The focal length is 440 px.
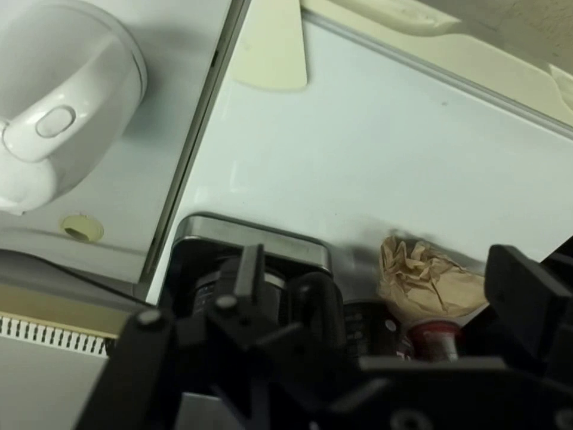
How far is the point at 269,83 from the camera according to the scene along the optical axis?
405 millimetres

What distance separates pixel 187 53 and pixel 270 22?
0.564 ft

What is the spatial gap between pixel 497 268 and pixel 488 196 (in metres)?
0.370

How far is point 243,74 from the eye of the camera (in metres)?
0.401

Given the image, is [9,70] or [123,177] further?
[123,177]

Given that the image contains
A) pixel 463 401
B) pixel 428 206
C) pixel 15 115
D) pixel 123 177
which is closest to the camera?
pixel 463 401

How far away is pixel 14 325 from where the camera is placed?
2.284 ft

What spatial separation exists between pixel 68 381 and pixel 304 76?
2.071 ft

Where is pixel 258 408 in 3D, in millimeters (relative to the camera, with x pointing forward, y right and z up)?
(103, -7, -46)

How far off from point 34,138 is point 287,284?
0.296 metres

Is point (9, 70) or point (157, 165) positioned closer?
point (9, 70)

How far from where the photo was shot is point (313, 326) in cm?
47.6

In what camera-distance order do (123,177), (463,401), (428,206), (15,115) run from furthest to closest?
(123,177), (428,206), (15,115), (463,401)

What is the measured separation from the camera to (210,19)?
47.6 cm

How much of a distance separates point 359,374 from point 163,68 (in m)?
0.503

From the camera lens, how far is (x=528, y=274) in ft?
0.447

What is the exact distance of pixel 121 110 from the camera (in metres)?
0.454

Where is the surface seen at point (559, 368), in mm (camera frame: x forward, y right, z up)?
(86, 54, -31)

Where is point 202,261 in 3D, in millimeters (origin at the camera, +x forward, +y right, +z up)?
(523, -100, -56)

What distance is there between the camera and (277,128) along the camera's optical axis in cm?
44.3

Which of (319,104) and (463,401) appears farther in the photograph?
(319,104)

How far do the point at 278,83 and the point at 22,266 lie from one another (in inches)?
24.03

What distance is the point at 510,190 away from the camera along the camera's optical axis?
18.89 inches
